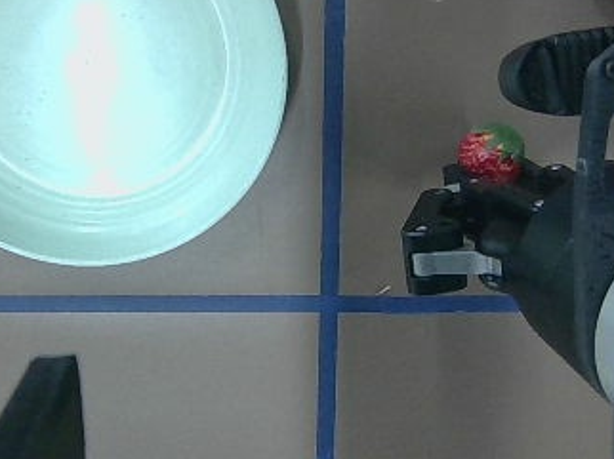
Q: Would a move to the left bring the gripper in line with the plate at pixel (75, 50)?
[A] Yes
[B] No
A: A
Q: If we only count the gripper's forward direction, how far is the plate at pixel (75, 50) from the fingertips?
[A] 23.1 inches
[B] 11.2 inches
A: B
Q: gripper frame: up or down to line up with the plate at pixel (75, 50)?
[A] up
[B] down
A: A
